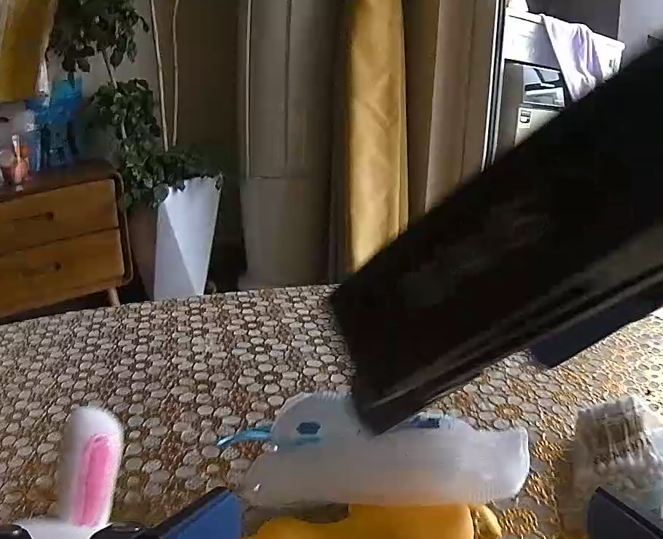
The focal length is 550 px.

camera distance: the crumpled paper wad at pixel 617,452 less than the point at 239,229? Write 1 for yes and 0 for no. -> 1
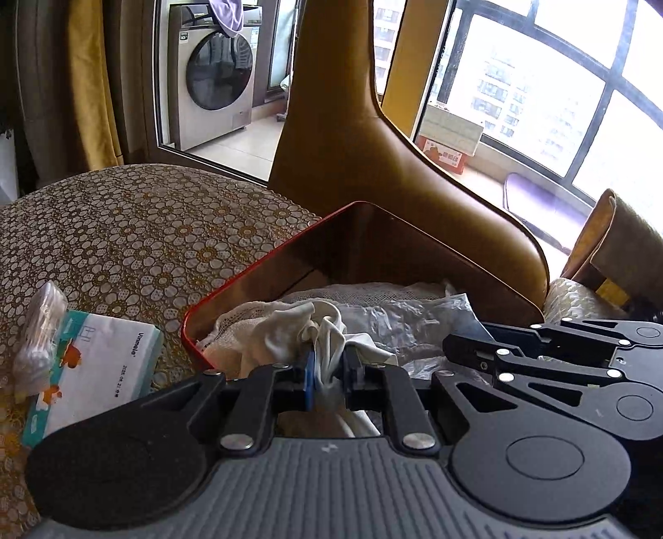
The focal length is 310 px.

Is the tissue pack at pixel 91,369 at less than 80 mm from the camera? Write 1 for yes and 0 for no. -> 0
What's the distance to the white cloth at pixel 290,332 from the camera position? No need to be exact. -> 138 mm
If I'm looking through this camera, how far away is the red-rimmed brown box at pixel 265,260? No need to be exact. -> 184 mm
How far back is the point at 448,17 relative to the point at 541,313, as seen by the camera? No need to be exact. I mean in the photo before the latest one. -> 1264 mm
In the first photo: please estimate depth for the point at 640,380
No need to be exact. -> 373 mm
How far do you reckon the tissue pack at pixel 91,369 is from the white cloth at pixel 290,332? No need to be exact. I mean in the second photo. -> 138 mm
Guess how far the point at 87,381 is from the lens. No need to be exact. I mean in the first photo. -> 384 mm
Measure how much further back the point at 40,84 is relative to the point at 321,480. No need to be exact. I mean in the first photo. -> 1131 mm
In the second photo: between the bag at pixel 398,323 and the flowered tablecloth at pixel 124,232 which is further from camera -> the flowered tablecloth
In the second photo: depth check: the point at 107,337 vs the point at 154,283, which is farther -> the point at 154,283
